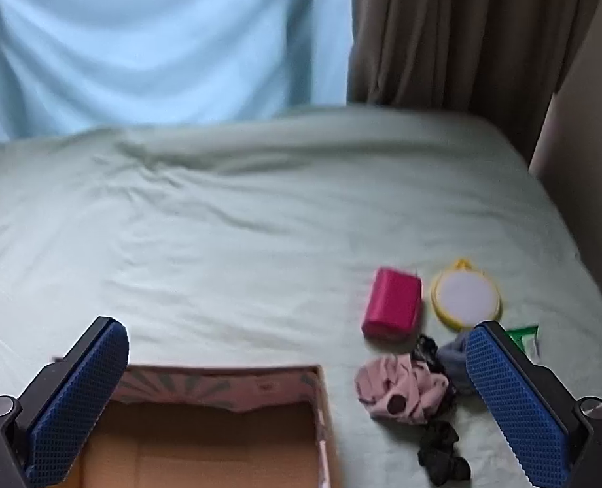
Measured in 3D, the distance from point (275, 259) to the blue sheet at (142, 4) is 73 centimetres.
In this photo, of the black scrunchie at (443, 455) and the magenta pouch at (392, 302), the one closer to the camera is the black scrunchie.
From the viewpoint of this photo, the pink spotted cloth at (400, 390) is 45 centimetres away.
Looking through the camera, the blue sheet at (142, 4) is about 82 centimetres away.
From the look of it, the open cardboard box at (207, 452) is 42 centimetres from the camera.
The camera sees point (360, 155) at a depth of 80 centimetres.
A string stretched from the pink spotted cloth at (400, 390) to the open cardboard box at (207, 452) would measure 24 centimetres.
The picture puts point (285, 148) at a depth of 80 centimetres.
